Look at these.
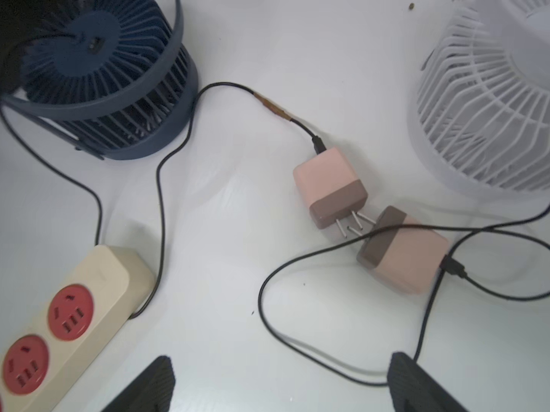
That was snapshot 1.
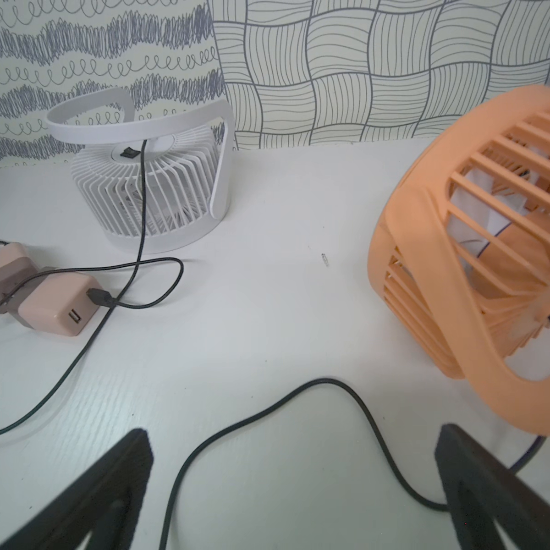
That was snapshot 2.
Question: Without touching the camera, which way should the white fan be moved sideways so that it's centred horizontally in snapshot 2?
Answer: Right

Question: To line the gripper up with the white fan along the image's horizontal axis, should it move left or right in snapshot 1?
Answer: Right

